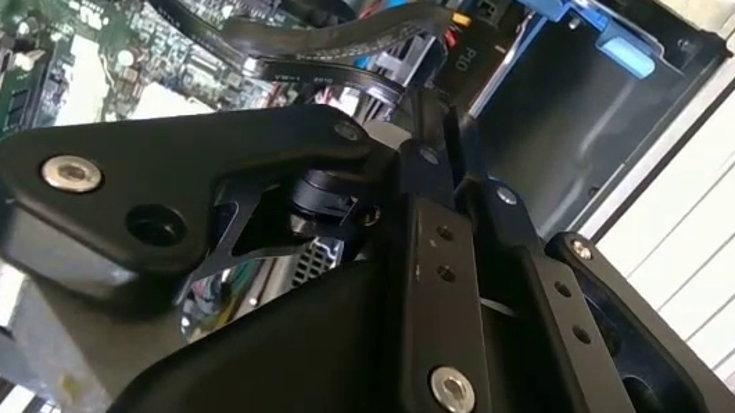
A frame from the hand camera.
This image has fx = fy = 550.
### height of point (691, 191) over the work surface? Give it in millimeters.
It's 0 mm up.

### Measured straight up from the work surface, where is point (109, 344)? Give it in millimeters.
It's 253 mm up.

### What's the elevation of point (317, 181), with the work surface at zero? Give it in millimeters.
It's 209 mm up.

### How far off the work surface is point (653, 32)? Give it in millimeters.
Its height is 146 mm.

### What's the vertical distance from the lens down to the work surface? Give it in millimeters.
The camera is at 300 mm.

